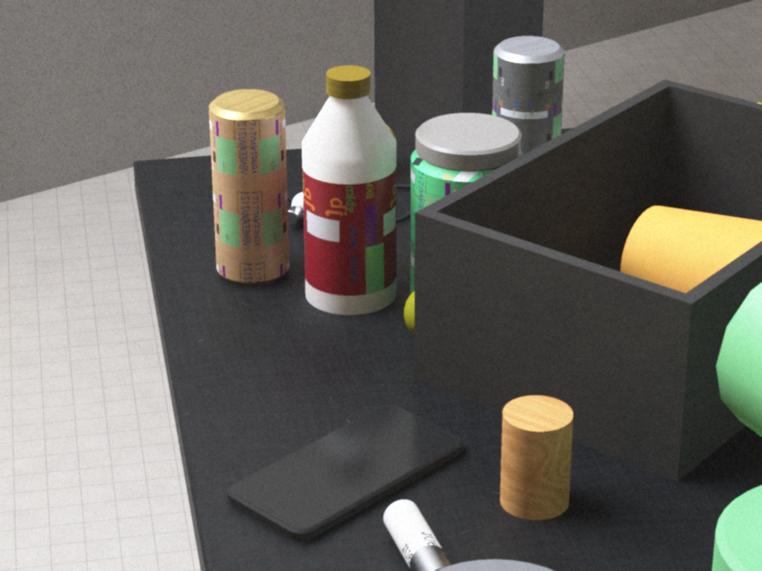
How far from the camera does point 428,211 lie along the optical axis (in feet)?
3.912

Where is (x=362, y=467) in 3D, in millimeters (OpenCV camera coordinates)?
(-11, 109, 1133)

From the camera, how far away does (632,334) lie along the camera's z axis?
111.4 centimetres

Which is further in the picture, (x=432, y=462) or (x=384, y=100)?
(x=384, y=100)

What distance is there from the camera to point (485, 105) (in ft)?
8.540

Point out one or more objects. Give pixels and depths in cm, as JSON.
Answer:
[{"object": "cylinder", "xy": [536, 457], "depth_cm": 107.8}]

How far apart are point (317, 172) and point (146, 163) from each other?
0.319 metres

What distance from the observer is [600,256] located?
54.29 inches

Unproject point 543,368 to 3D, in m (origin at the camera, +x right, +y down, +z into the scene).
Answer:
(0.100, 0.051, 1.169)

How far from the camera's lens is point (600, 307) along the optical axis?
112.3 centimetres

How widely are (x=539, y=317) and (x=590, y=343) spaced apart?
3.8cm

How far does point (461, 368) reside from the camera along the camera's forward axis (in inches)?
47.80

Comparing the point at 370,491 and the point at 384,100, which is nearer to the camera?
the point at 370,491

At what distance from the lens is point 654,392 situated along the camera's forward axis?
1.120m

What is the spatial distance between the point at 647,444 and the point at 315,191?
11.93 inches

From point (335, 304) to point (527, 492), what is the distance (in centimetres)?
28.1

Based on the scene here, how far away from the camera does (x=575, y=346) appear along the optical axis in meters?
1.146

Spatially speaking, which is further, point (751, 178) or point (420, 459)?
point (751, 178)
